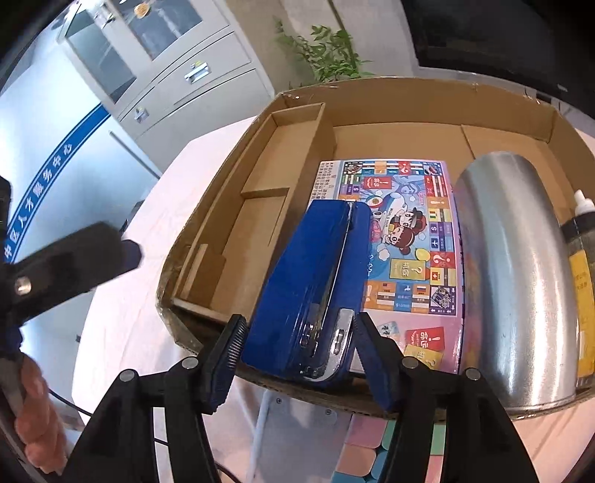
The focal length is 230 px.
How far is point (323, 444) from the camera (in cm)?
12.9
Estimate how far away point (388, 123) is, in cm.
26.5
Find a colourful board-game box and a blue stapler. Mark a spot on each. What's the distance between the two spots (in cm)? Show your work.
Colourful board-game box: pixel (414, 291), depth ~ 12.6 cm
Blue stapler: pixel (312, 292), depth ~ 11.9 cm
Difference across the image ~ 6.3 cm
Depth difference = 12.6 - 11.9 = 0.7 cm
Total distance = sqrt(difference across the image**2 + depth difference**2) = sqrt(6.3**2 + 0.7**2) = 6.3 cm
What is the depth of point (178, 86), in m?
0.525
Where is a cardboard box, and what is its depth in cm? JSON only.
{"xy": [219, 260], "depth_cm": 19.1}
